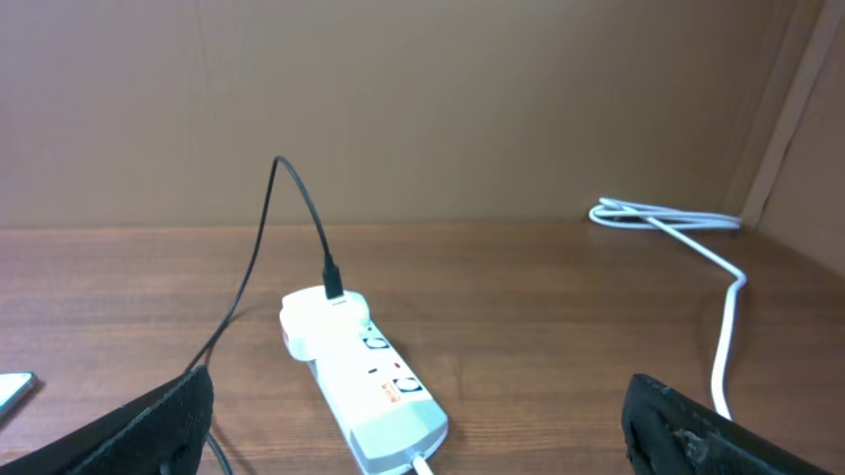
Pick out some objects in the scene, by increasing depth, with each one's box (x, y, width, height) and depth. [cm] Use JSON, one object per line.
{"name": "white power adapter", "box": [280, 286, 168, 189], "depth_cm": 29.0}
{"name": "black cable", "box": [184, 156, 159, 319], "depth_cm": 34.9}
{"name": "white cable", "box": [589, 198, 158, 222], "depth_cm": 62.9}

